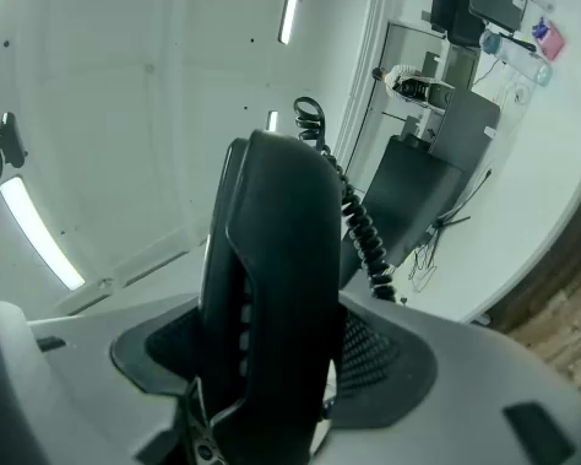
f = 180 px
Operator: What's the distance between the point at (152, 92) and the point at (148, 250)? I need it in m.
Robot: 2.36
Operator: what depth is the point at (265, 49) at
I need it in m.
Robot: 2.15
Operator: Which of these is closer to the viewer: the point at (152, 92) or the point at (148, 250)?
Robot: point at (152, 92)
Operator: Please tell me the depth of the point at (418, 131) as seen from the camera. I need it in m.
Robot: 2.59
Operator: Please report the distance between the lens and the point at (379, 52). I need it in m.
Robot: 2.30
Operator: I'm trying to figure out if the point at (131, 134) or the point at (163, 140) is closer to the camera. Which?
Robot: point at (131, 134)
